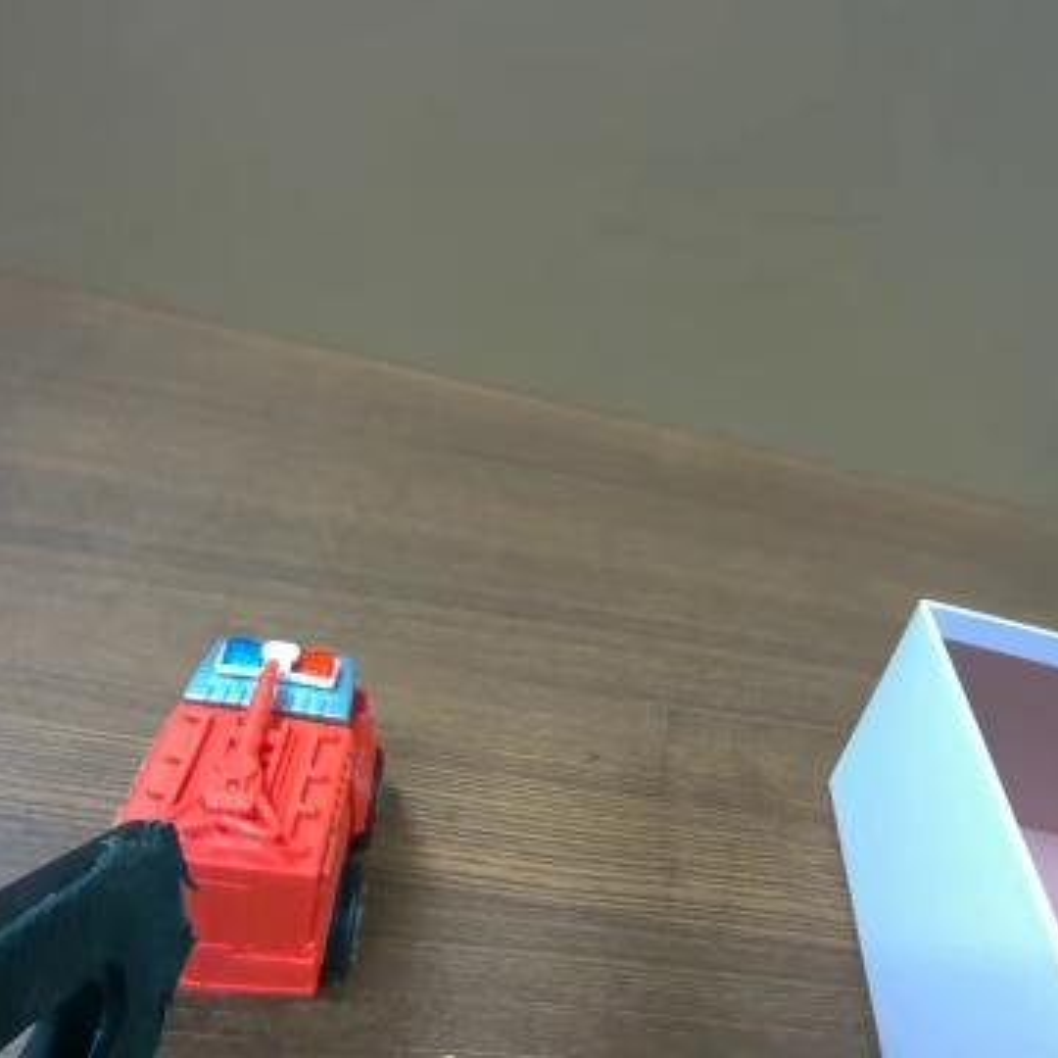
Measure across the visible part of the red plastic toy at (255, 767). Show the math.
Actual span ≈ 8.3 cm
Edges: (219, 991), (276, 643)
Span in the image = √((276 - 219)² + (991 - 643)²) = 353 px
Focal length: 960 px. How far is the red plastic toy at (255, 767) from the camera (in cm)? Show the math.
Distance from the camera = focal length · actual span / span in the image = 960 · 8.3 / 353 = 22.6 cm
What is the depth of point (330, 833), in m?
0.21
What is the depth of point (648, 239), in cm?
57.1
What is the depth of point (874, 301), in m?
0.60
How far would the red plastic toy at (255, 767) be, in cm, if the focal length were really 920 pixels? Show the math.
Distance from the camera = focal length · actual span / span in the image = 920 · 8.3 / 353 = 21.6 cm
